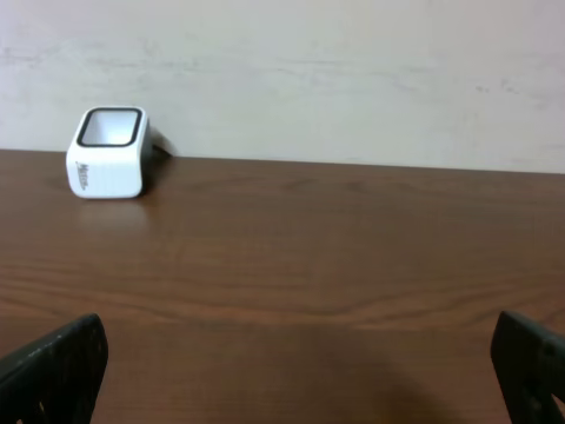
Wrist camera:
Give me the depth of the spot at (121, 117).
49.8 centimeters.
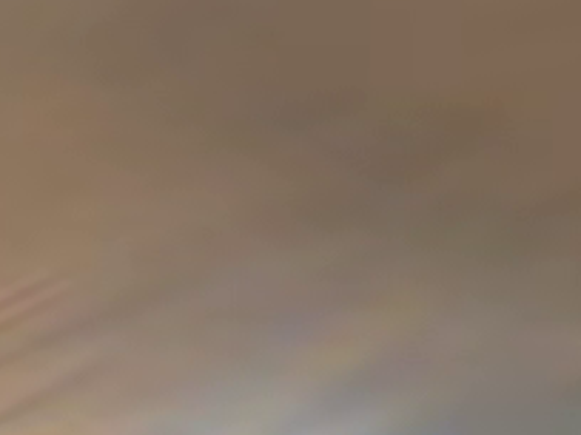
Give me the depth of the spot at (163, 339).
30.0 centimeters.
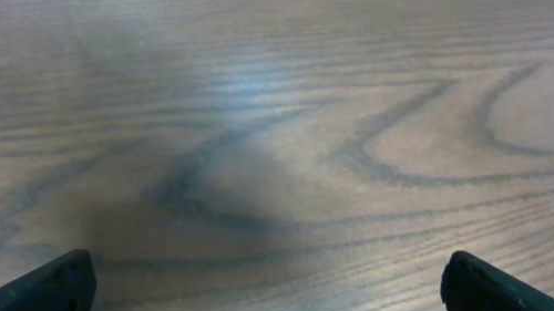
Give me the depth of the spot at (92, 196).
18.8 centimeters.
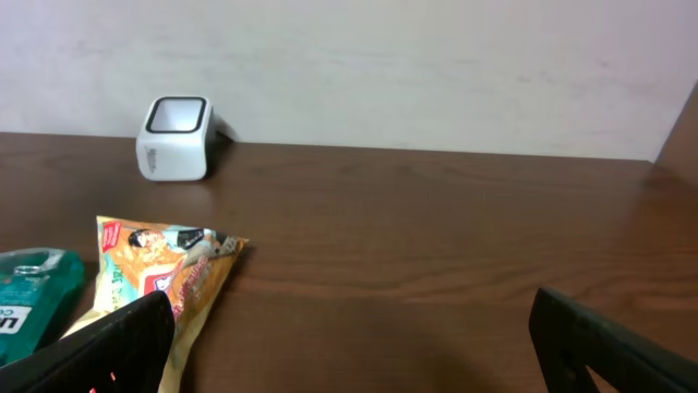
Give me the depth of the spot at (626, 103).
53.5 centimeters.
